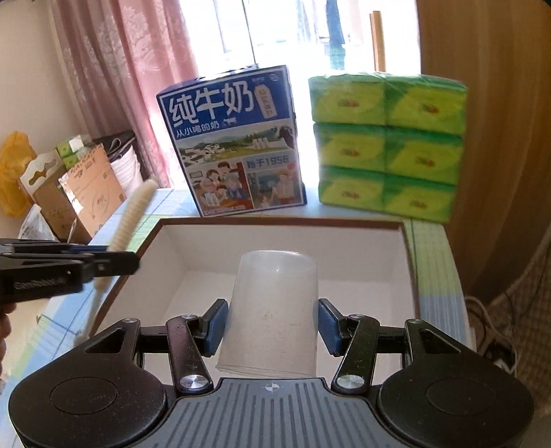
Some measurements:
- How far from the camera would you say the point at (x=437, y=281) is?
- ~0.341 metres
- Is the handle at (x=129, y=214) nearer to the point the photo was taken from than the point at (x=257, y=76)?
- yes
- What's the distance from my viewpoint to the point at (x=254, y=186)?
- ~0.498 metres
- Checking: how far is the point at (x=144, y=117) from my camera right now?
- ~1.320 metres
